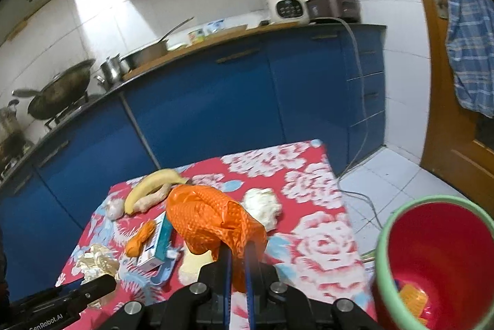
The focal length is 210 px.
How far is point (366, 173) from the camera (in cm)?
102.9
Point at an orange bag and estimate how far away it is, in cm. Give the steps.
Location: (203, 214)
Edges: (207, 250), (225, 194)
Span in pixels = √((225 - 207)² + (250 - 194)²) = 59 px
True span ≈ 3.6 cm
Distance = focal length · true span / span in pixels = 210 · 3.6 / 59 = 12.8 cm
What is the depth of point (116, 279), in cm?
18.6
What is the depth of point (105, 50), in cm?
71.6
